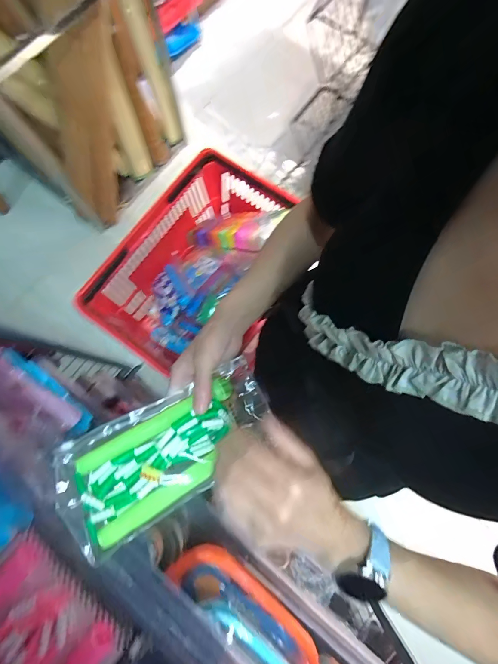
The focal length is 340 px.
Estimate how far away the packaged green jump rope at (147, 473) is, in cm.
36.9
